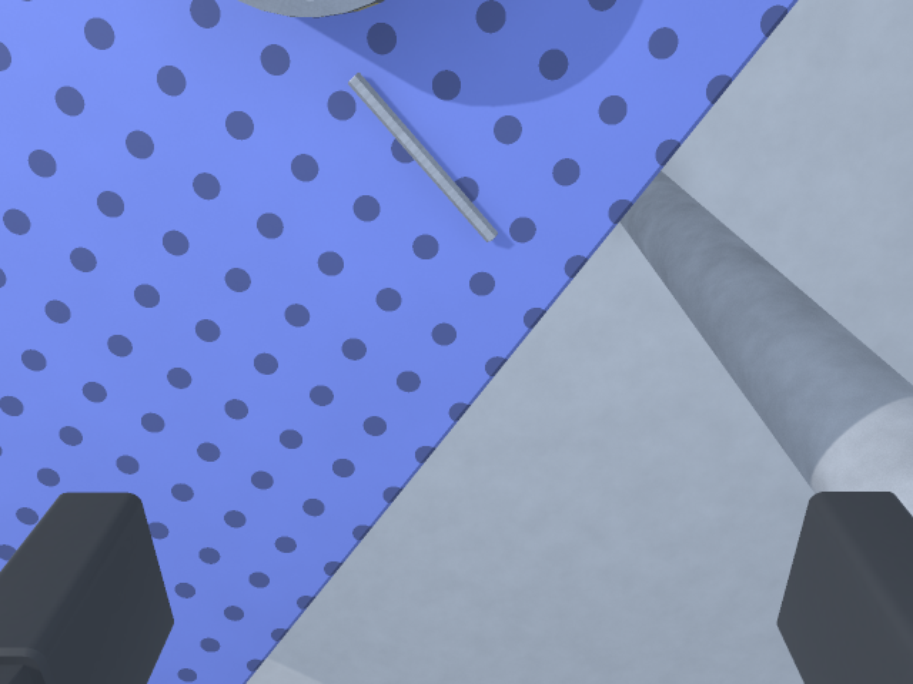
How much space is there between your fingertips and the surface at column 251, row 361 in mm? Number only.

201

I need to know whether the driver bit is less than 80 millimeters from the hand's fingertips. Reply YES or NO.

NO

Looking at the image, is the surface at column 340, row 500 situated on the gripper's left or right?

left

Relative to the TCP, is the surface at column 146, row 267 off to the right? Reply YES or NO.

NO

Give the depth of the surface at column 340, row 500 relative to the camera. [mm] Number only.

297

